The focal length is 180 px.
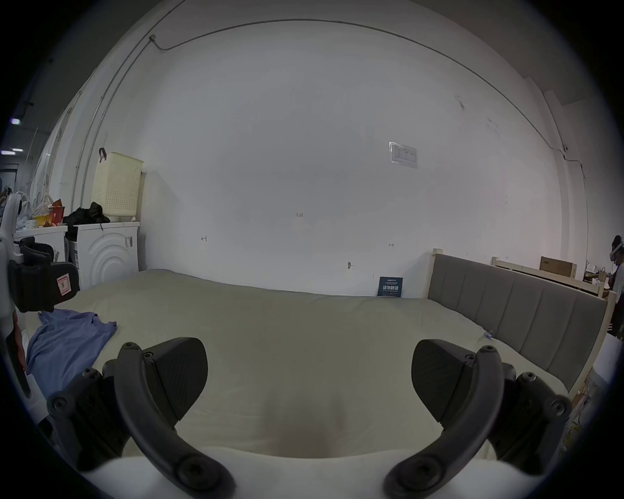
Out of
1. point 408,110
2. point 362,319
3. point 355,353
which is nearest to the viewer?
point 355,353

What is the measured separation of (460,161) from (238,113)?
5.805 feet

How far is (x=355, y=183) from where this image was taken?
3.620 feet

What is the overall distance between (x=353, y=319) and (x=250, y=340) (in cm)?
45.2

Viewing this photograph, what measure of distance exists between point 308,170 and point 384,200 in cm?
52.6

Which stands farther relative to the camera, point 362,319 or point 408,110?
point 408,110

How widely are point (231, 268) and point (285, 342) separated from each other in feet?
2.484

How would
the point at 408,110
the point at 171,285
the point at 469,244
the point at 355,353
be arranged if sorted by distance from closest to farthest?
the point at 355,353 → the point at 171,285 → the point at 408,110 → the point at 469,244

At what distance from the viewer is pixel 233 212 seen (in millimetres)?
1108

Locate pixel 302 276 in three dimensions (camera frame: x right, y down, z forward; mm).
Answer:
(-61, 170, 1152)

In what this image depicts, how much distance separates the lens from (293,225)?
1.123 meters

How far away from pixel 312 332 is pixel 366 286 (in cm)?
63.7

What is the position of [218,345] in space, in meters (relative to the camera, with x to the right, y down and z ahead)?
(-0.290, 0.295, 0.474)

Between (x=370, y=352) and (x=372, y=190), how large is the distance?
0.947m

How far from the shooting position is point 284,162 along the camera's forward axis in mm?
1083

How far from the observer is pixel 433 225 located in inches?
44.64

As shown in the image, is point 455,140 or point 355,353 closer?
point 355,353

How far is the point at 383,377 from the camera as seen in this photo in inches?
15.93

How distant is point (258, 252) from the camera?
3.721ft

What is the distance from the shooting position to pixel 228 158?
107.2 centimetres

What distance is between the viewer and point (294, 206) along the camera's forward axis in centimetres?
111.2

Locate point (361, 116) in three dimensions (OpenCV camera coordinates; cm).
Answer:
(35.1, -94.0, 105.0)

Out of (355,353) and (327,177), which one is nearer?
(355,353)
